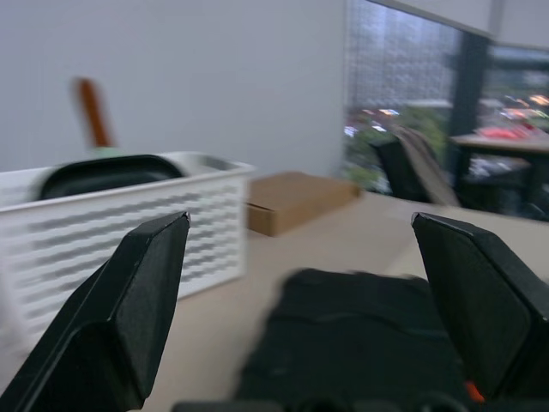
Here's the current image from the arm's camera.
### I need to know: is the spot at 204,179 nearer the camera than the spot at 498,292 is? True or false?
false

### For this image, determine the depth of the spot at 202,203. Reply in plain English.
The camera is 13.5 in from the spot at 202,203.

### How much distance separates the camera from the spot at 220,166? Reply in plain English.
Depth: 17.1 in.

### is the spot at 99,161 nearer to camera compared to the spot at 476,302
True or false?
false

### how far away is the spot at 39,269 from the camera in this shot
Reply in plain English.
Maybe 10.7 in.

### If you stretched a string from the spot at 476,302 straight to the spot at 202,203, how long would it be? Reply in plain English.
Around 11.6 in.

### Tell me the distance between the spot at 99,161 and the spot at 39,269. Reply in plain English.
approx 5.6 in

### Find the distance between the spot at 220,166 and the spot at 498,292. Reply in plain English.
Somewhere around 15.4 in.

